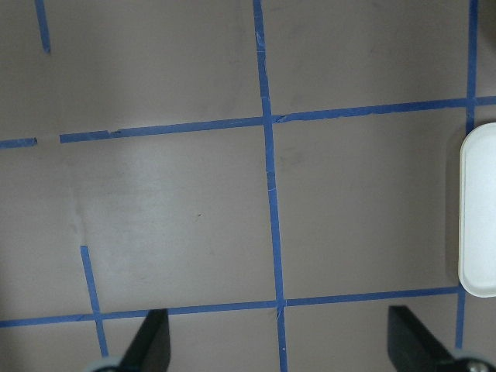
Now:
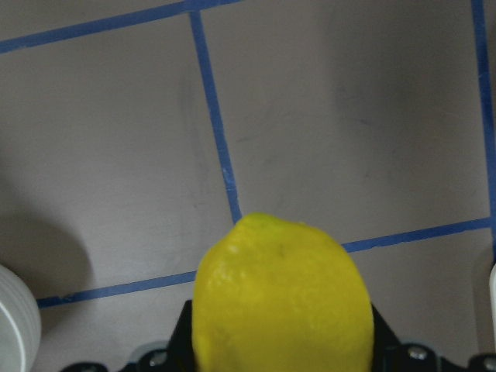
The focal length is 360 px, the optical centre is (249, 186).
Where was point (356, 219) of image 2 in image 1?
[358, 88]
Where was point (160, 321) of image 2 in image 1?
[189, 161]
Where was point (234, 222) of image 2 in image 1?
[260, 81]
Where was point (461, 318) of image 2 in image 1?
[435, 183]
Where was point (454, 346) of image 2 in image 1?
[427, 208]
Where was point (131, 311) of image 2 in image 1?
[167, 150]
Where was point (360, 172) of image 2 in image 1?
[367, 47]
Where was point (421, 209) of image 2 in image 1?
[412, 85]
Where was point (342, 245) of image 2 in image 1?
[344, 109]
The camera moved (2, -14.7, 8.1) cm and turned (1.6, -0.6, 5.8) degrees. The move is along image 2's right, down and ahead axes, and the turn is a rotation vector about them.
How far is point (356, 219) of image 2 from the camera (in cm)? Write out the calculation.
Same point in image 1: (358, 88)
Lens distortion: small
Corrected for the turn = (358, 88) rotated by (-1.6, 0.6, -5.8) degrees = (351, 88)
Parallax in y = 88 - 219 = -131 px
Pixels from centre = 88 - 186 = -98 px
Depth = (focal length * move down - pixels from centre * move ahead) / parallax = (360 * (-14.7) - (-98) * 8.1) / (-131) = (-5292 - (-793.8)) / (-131) = -4498.2 / (-131) = 34.3 cm
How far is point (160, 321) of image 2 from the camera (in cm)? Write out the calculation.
Same point in image 1: (189, 161)
Lens distortion: small
Corrected for the turn = (189, 161) rotated by (-1.6, 0.6, -5.8) degrees = (191, 177)
Parallax in y = 177 - 321 = -144 px
Pixels from centre = 177 - 186 = -9 px
Depth = (focal length * move down - pixels from centre * move ahead) / parallax = (360 * (-14.7) - (-9) * 8.1) / (-144) = (-5292 - (-72.9)) / (-144) = -5219.1 / (-144) = 36.2 cm
